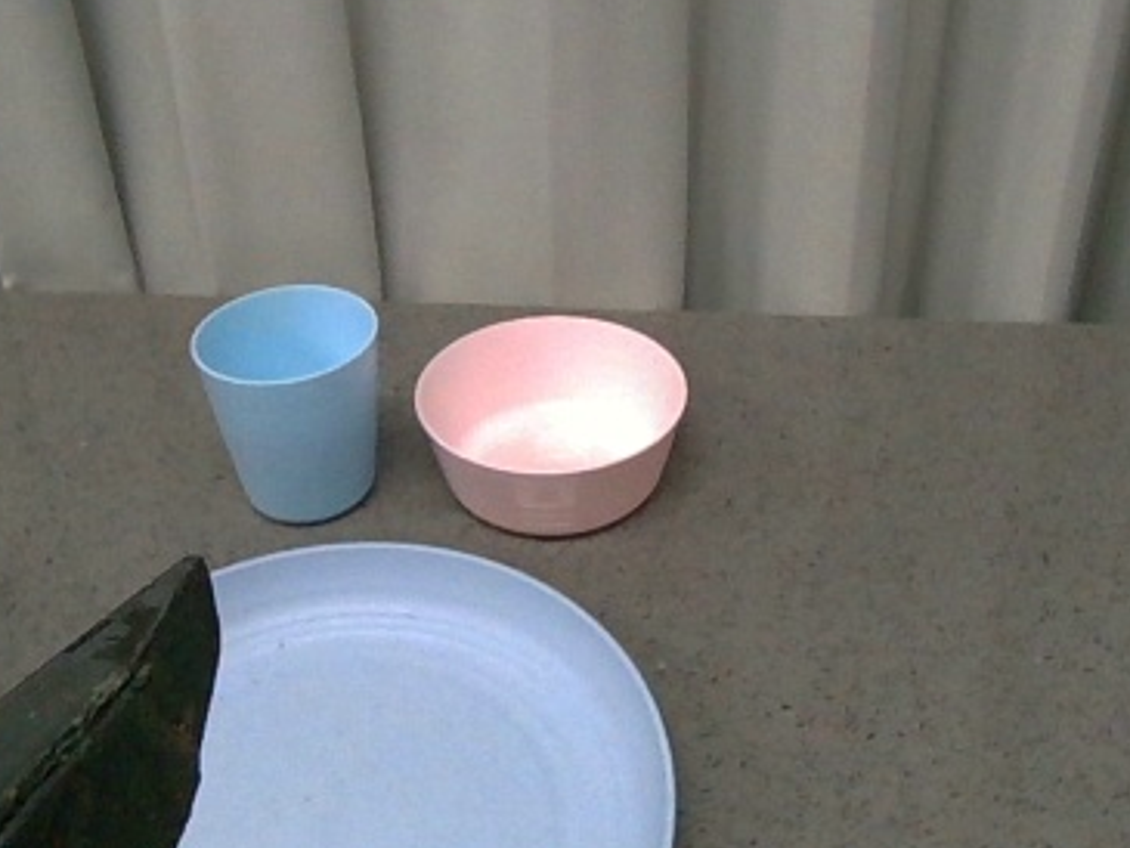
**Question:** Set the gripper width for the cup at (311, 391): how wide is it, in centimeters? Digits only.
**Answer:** 6.6

